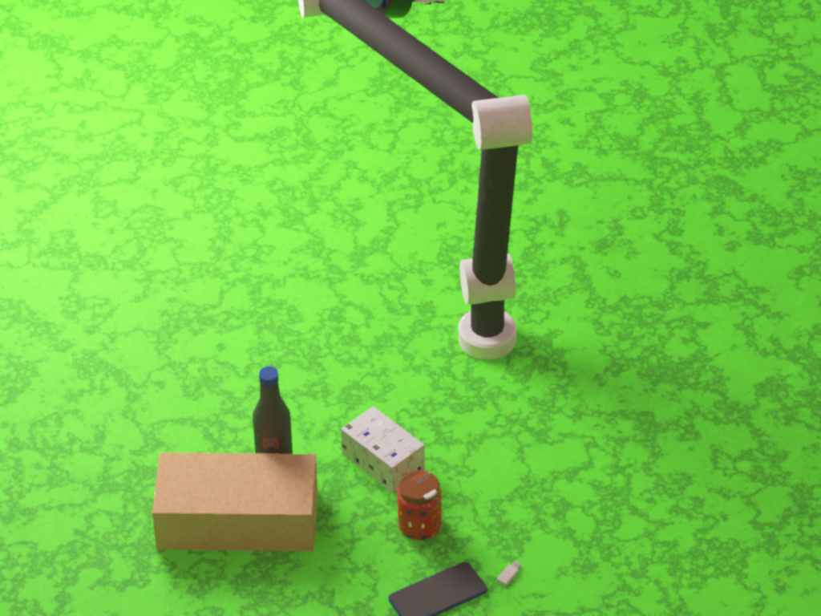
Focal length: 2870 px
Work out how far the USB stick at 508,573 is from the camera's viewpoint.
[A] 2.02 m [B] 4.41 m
[B]
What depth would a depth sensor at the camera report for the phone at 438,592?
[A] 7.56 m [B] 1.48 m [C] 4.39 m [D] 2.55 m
[C]
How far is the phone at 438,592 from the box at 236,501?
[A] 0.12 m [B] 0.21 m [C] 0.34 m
[C]
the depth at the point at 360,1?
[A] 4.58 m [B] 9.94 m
[A]
